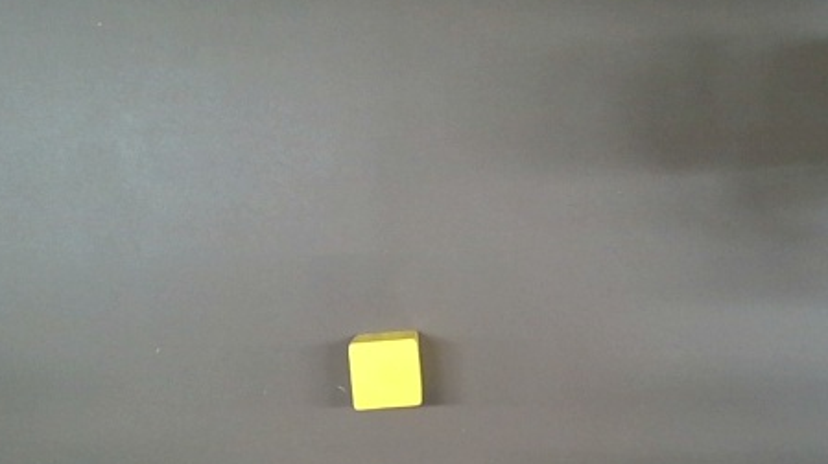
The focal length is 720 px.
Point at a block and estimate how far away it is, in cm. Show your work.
Location: (382, 358)
Opposite edges: (383, 334), (387, 407)
Span in pixels = √((387 − 383)² + (407 − 334)²) = 73 px
Actual span ≈ 5.3 cm
Depth = focal length × actual span / span in pixels = 720 × 5.3 / 73 = 52.3 cm
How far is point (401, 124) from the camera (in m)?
0.55
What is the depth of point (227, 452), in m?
0.58
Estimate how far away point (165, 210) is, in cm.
55.9
